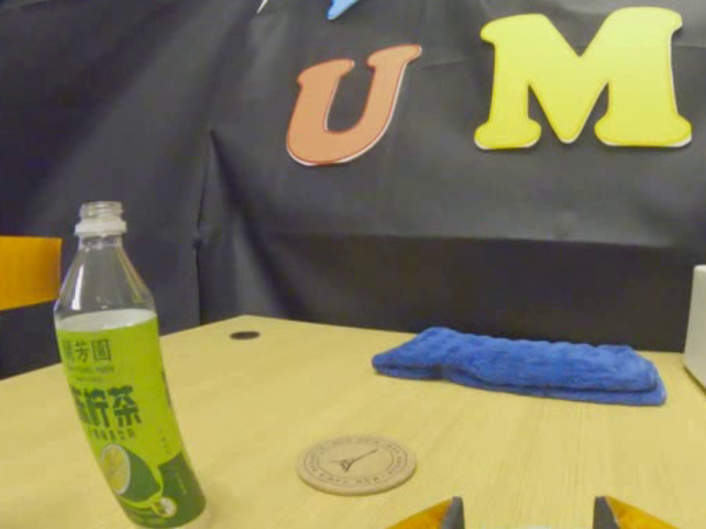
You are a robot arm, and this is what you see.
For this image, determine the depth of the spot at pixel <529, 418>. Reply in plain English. In this image, the depth of the spot at pixel <529, 418> is roughly 36.7 cm.
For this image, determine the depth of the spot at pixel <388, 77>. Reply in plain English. In this image, the depth of the spot at pixel <388, 77> is roughly 82.0 cm.
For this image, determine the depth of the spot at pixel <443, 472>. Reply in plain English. In this image, the depth of the spot at pixel <443, 472> is roughly 28.7 cm.
